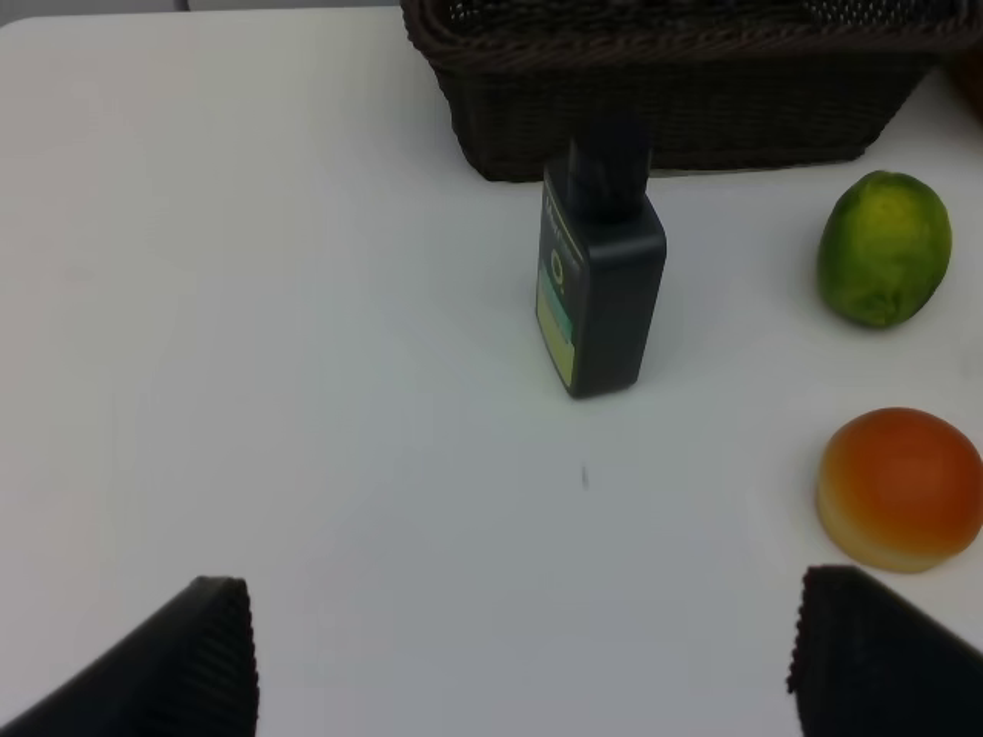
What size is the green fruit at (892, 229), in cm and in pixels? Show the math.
Actual size ≈ 7.1 cm
Edges: (856, 321), (913, 179)
Size in pixels = √((913 - 856)² + (321 - 179)²) = 153 px
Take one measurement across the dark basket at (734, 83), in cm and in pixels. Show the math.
Actual size ≈ 24.0 cm
Edges: (443, 90), (911, 90)
Size in pixels = 911 - 443 = 468 px
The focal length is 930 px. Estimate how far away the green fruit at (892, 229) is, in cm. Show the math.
Distance from the camera = focal length · actual size / size in pixels = 930 · 7.1 / 153 = 43.2 cm
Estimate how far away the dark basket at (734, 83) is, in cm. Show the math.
Distance from the camera = focal length · actual size / size in pixels = 930 · 24.0 / 468 = 47.7 cm
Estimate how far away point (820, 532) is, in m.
0.399
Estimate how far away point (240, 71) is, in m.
0.582
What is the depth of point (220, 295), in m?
0.472
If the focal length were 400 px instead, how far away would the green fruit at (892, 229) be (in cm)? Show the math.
Distance from the camera = focal length · actual size / size in pixels = 400 · 7.1 / 153 = 18.6 cm
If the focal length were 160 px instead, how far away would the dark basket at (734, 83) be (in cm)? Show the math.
Distance from the camera = focal length · actual size / size in pixels = 160 · 24.0 / 468 = 8.2 cm
